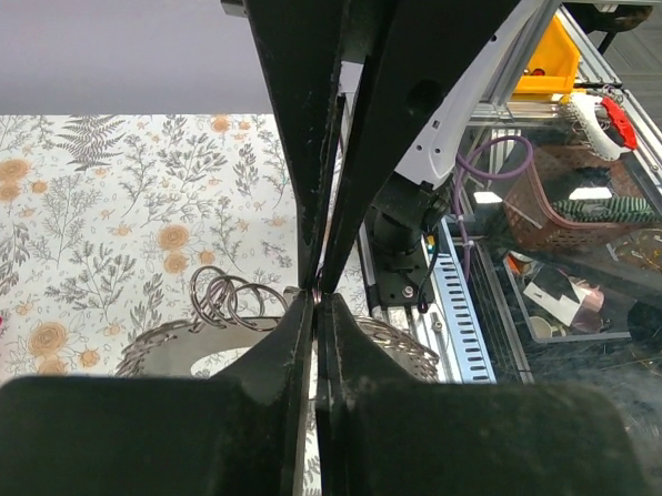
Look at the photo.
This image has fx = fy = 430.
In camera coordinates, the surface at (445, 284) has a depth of 56.3 centimetres.
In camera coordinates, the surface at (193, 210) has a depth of 58.9 centimetres.
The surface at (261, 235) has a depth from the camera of 57.8 centimetres.
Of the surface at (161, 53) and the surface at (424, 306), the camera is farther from the surface at (161, 53).
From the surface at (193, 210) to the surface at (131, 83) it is 27.8 centimetres.
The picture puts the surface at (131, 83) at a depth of 69.6 centimetres.
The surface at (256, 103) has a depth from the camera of 75.6 centimetres.
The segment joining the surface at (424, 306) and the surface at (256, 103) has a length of 46.6 centimetres.
